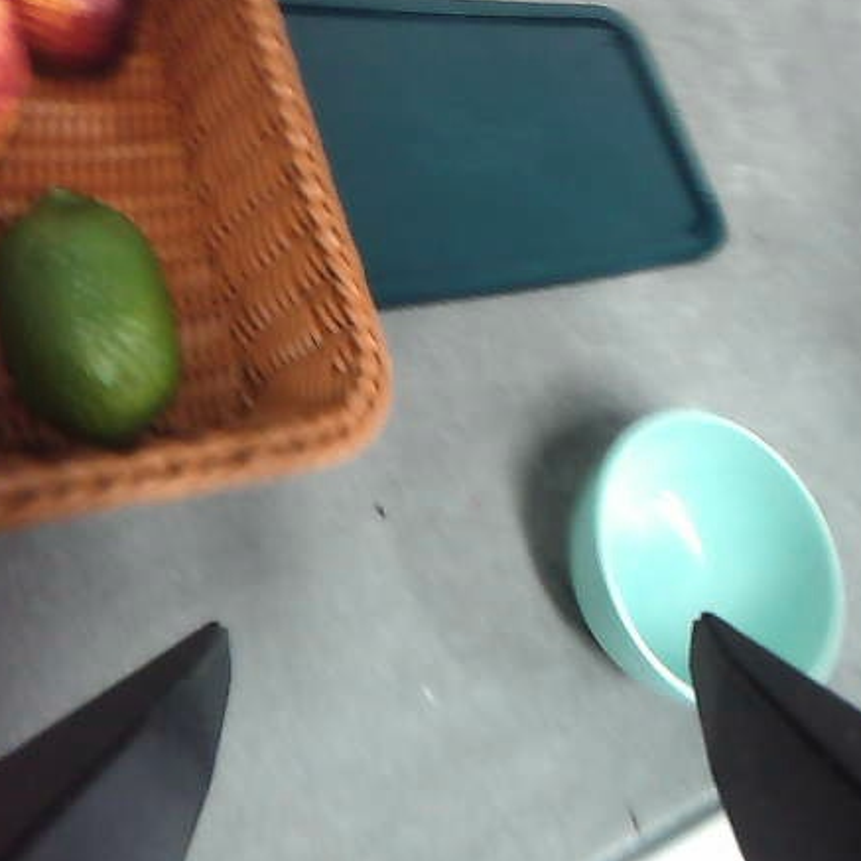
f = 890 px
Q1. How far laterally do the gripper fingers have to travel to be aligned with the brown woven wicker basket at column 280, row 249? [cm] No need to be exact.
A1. left by 7

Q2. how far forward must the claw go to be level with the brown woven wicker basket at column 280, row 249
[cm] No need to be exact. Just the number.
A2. 23

